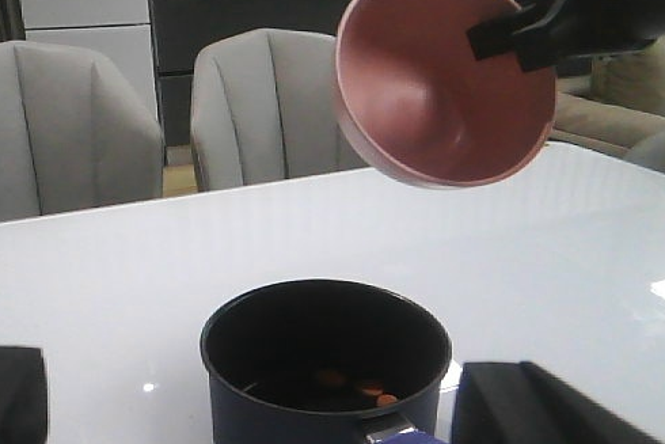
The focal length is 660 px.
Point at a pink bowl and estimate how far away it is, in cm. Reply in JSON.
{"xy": [433, 116], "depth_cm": 41.6}
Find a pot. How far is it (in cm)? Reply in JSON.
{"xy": [327, 368], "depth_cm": 54.2}
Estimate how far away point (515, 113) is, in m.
0.394
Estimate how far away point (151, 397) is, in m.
0.538
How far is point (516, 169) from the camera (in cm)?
36.3
